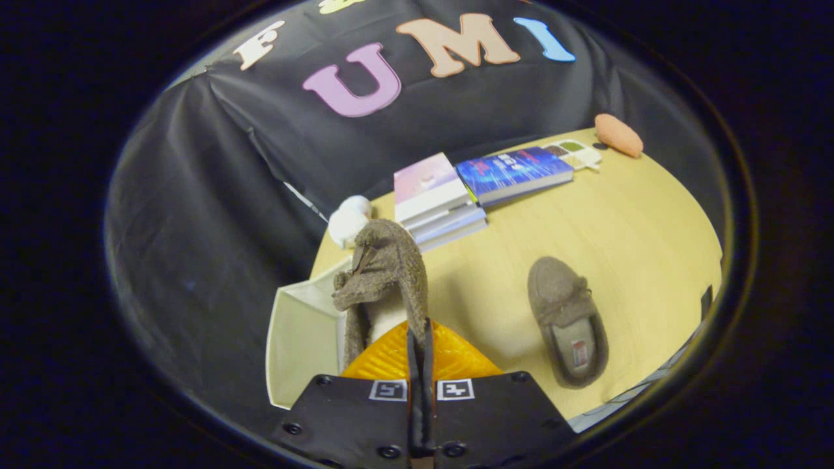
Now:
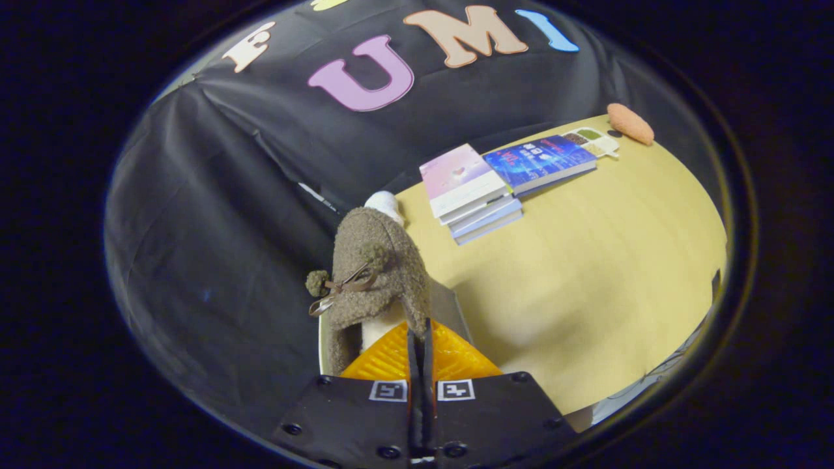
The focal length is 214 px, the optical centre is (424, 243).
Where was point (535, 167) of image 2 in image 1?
[505, 177]
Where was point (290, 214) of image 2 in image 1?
[271, 211]
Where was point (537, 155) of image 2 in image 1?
[509, 165]
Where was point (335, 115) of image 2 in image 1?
[324, 119]
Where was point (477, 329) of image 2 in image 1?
hidden
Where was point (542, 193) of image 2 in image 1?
[511, 203]
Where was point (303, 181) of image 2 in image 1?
[287, 180]
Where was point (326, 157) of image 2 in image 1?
[312, 159]
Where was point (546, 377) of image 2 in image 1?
hidden
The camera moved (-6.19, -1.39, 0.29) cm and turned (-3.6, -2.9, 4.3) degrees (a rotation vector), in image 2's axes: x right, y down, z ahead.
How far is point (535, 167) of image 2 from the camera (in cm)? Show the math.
In image 1: (505, 177)
Lens distortion: too large to triangulate
Depth by eye ~ 40.2 cm
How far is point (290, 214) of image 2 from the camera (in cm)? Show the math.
In image 1: (271, 211)
Lens distortion: too large to triangulate
Depth by eye ~ 64.5 cm
